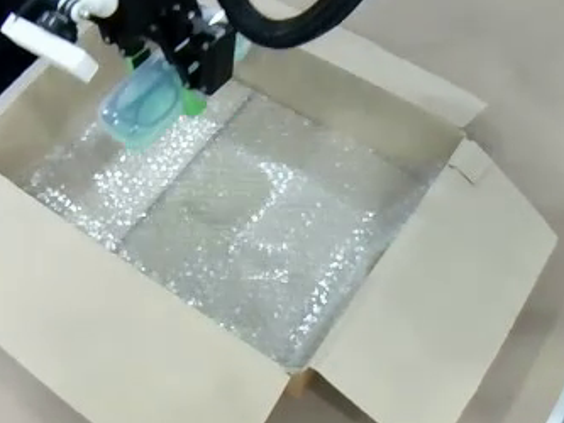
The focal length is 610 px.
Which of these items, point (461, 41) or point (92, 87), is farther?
point (461, 41)

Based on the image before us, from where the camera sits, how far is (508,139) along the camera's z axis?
62.8 cm

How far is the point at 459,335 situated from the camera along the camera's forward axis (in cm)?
45.6

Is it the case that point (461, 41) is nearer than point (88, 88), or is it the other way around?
point (88, 88)

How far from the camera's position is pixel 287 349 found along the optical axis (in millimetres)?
506

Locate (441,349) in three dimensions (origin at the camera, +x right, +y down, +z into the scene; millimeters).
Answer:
(121, 103, 447)

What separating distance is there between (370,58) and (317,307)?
0.823 ft

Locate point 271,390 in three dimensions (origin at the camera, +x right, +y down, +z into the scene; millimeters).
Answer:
(-7, 123, 411)

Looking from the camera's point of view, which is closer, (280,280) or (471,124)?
(280,280)

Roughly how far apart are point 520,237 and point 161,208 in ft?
1.074

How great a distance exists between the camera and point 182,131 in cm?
62.1

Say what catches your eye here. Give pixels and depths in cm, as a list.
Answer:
- case [148,114]: 51.6 cm
- box [121,318]: 45.0 cm

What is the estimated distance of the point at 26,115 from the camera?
0.565 metres

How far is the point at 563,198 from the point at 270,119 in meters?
0.314

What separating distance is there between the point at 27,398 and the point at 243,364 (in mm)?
221

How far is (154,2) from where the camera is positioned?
407 millimetres

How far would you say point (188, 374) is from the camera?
0.430 m

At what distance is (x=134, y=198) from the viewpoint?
580mm
